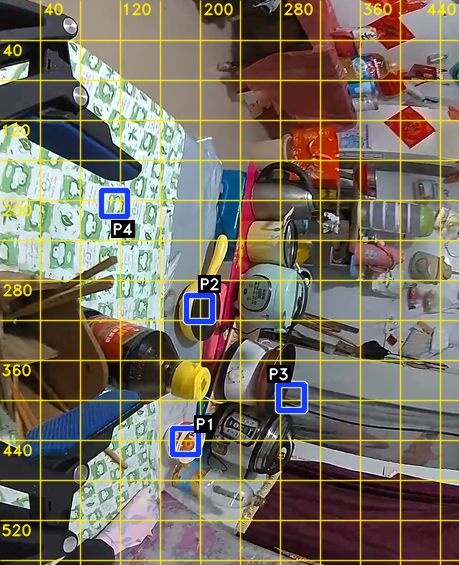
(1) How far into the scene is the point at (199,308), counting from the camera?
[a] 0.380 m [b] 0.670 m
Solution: [b] 0.670 m
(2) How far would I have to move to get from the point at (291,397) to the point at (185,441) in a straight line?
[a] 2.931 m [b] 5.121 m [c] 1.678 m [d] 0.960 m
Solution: [c] 1.678 m
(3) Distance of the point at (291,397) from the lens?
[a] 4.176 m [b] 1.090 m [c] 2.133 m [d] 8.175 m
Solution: [c] 2.133 m
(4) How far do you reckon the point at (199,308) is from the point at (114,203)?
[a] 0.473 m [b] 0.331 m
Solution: [b] 0.331 m
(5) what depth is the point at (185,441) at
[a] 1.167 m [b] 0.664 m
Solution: [b] 0.664 m
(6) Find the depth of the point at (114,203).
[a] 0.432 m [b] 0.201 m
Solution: [a] 0.432 m
